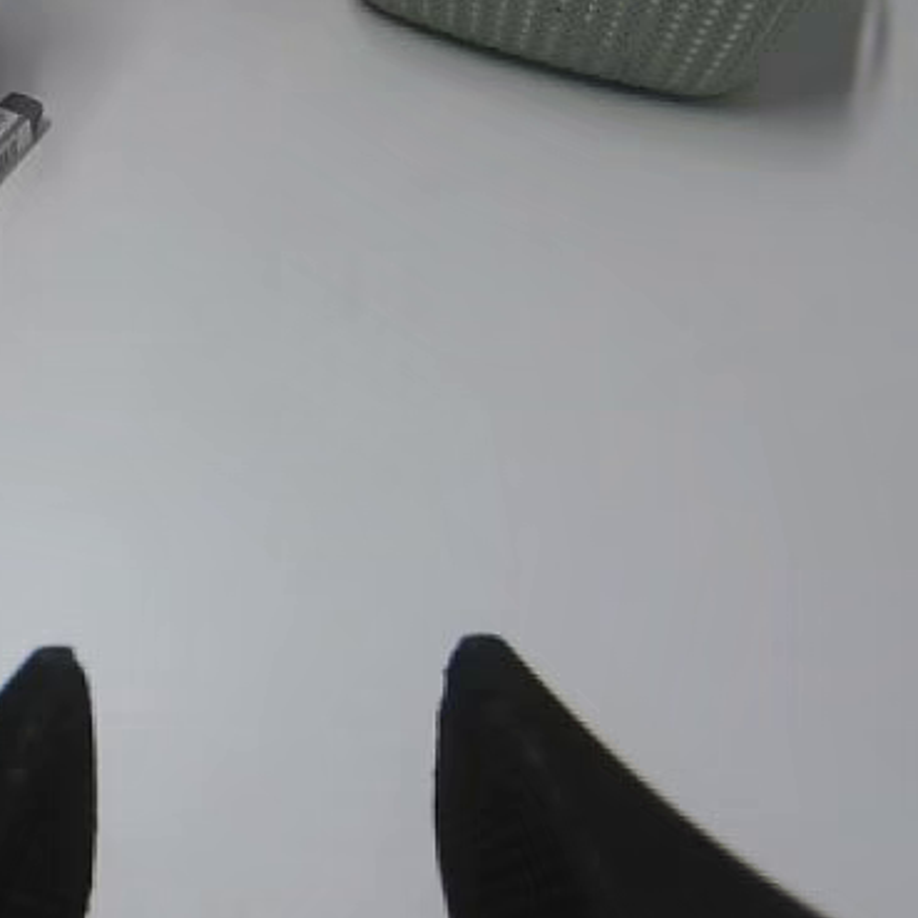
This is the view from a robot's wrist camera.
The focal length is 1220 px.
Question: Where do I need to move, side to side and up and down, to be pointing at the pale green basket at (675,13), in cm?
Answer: right 14.9, up 4.5

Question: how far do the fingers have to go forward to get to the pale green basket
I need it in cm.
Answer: 36.2

